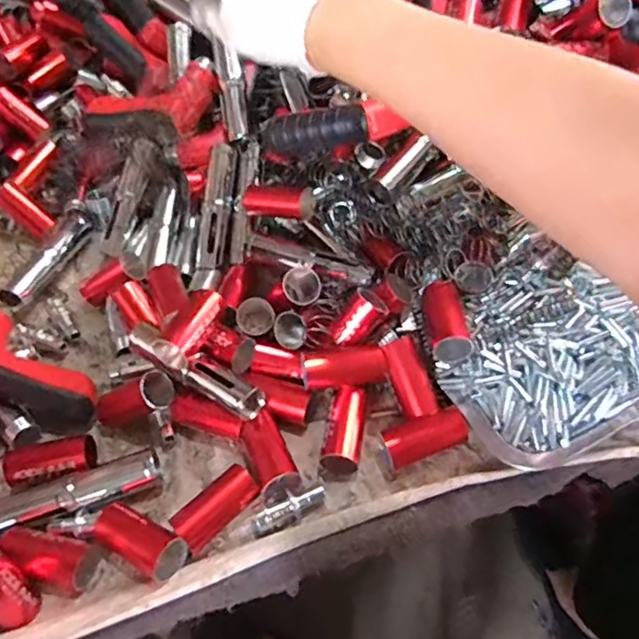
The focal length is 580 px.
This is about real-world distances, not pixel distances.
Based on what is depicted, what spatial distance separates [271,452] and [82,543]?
5.61 inches

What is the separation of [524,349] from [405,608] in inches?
24.83

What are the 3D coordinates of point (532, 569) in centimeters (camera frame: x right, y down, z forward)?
(33.8, 39.6, 92.6)

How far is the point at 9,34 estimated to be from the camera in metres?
0.677

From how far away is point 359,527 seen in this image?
1.342ft

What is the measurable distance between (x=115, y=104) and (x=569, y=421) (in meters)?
0.529

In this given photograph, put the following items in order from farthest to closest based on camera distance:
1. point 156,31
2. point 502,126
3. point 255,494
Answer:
point 156,31
point 255,494
point 502,126

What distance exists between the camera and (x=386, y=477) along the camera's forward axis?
43.3 centimetres

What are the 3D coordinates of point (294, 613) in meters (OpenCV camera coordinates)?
(-0.037, 0.440, 0.875)

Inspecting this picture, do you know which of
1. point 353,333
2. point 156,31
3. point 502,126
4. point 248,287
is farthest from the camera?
point 156,31

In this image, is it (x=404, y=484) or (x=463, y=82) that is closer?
(x=463, y=82)

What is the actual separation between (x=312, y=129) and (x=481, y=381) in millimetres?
247

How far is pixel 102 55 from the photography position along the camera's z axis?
65.3 cm

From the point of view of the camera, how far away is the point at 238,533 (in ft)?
1.361

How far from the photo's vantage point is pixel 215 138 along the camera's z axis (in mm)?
583

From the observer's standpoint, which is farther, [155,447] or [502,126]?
[155,447]

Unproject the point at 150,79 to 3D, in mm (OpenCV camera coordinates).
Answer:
(-183, -259, 632)

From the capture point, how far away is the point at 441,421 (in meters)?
0.434

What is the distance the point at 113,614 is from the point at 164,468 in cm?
10.7

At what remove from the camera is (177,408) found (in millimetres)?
462

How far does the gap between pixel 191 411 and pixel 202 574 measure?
0.400 feet

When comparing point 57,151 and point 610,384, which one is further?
point 57,151

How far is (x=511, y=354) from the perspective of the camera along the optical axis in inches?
17.49
